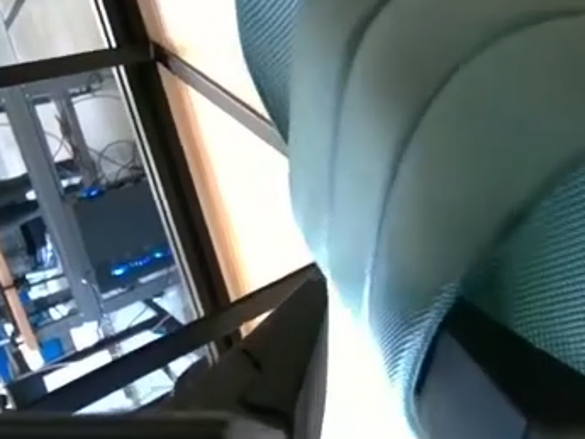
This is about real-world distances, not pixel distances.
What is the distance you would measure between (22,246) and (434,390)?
10.366ft

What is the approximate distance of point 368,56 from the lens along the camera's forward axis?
0.096 metres

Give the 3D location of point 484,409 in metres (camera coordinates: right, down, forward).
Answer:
(0.024, 0.023, 0.066)

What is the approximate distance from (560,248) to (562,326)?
1.6 centimetres

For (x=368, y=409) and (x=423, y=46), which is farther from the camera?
(x=368, y=409)

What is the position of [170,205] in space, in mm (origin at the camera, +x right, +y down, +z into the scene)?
(-72, -8, 330)

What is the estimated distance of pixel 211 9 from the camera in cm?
24.8

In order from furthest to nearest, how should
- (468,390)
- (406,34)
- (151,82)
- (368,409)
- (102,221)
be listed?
(102,221) > (151,82) > (368,409) > (406,34) > (468,390)

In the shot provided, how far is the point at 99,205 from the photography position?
9.252ft

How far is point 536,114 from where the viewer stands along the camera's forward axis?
0.074 meters

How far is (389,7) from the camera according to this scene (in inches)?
3.78

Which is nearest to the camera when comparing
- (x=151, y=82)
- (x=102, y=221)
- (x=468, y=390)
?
(x=468, y=390)

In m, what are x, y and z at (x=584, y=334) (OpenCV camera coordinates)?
(0.054, 0.021, 0.098)

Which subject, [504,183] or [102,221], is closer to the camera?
[504,183]

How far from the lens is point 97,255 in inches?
112.31

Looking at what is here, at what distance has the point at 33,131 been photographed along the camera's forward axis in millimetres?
2610

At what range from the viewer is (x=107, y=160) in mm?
2791

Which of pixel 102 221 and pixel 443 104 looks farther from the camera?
pixel 102 221

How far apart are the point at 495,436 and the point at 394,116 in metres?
0.051

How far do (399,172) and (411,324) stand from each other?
0.025 meters

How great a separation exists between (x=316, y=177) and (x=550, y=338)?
5.5cm

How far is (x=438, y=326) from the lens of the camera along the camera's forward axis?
83 mm

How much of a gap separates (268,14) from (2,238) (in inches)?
120.82
